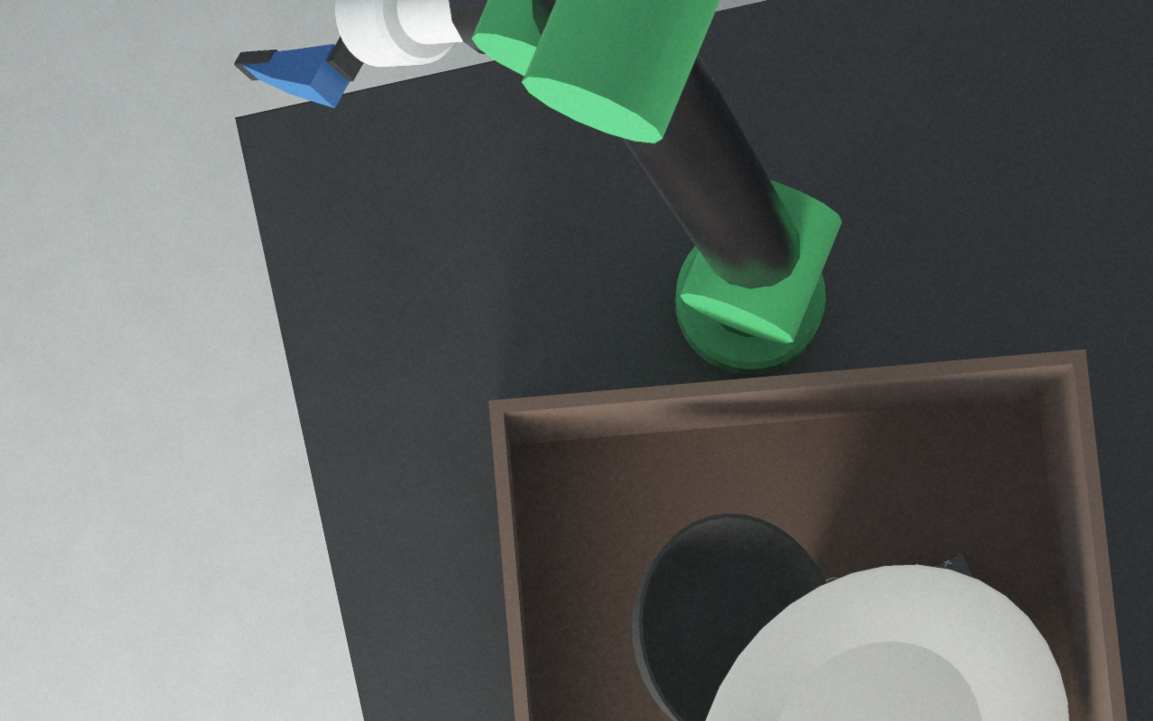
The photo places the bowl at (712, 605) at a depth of 2.20 m.
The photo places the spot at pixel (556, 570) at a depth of 2.30 m.
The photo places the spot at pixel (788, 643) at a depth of 2.10 m.
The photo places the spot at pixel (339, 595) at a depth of 2.30 m.
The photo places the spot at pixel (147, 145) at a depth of 3.19 m.
